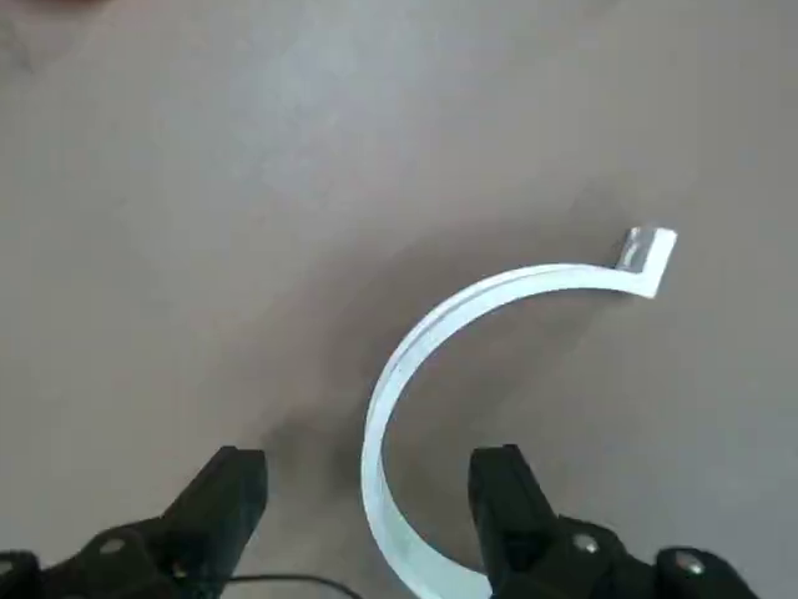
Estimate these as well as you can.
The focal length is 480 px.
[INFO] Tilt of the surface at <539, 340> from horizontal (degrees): 0
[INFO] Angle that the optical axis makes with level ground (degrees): 79
